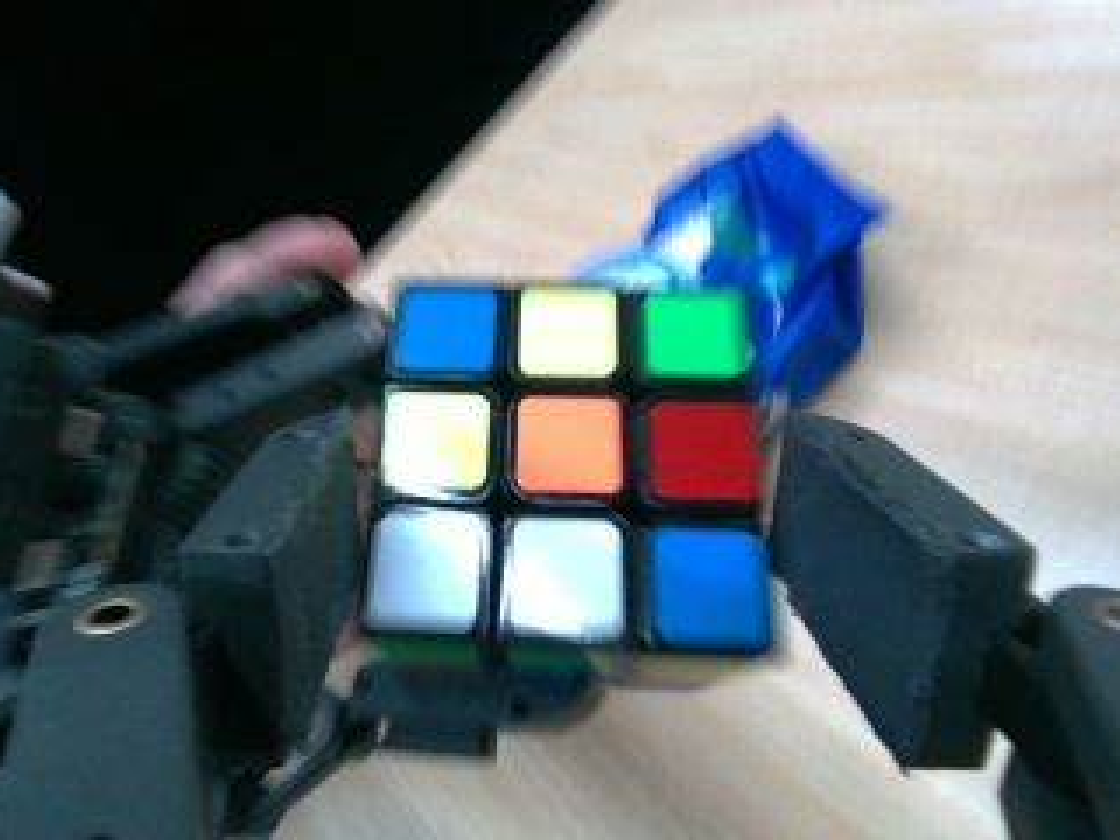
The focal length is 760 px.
Which side edge of the image does the cube @ x=572, y=467 manage to be nearer to than the packet @ x=778, y=264, right or left?
Answer:
Left.
Rotate this picture by 180°. Which side is the cube @ x=572, y=467 on relative to the packet @ x=778, y=264, left or right?
Answer:
Right.
If the picture were mirrored top-to-bottom, would the cube @ x=572, y=467 then sit nearer the top edge than the packet @ x=778, y=264?
Answer:
Yes.
